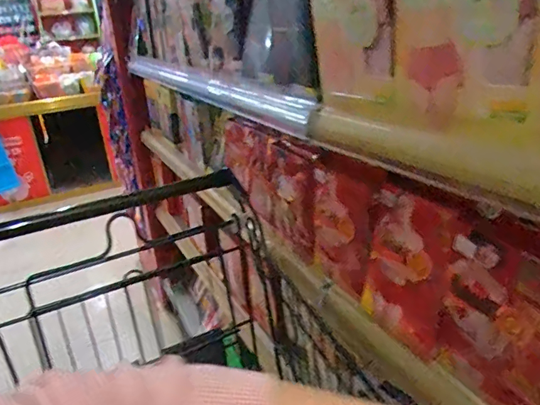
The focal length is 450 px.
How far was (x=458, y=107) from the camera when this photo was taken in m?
0.365

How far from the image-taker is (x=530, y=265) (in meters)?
0.347

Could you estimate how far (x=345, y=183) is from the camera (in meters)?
0.585

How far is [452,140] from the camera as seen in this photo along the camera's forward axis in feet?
1.238

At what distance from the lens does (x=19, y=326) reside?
0.636m

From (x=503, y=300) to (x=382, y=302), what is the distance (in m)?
0.173

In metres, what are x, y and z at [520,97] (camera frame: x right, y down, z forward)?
(0.175, -0.073, 0.311)

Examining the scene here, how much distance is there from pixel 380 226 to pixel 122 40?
172.0 centimetres

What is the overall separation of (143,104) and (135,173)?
42.1 cm

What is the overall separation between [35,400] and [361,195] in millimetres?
422

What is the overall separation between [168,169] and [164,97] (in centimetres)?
35.6

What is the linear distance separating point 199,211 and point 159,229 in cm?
7.9

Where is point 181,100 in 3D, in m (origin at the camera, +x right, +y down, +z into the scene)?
(-0.228, -0.260, 1.142)

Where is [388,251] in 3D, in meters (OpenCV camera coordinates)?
(0.137, 0.057, 0.517)

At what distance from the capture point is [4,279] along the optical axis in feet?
1.943

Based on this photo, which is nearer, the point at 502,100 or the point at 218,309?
the point at 502,100

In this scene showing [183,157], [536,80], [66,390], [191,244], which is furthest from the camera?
[183,157]

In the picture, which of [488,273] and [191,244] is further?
[191,244]

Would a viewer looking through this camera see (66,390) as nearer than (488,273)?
Yes

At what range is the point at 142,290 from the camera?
2.230 feet

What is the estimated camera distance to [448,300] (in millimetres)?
443

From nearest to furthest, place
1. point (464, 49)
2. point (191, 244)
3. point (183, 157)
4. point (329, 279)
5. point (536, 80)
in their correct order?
point (536, 80) < point (464, 49) < point (329, 279) < point (191, 244) < point (183, 157)

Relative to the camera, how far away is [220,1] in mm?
862
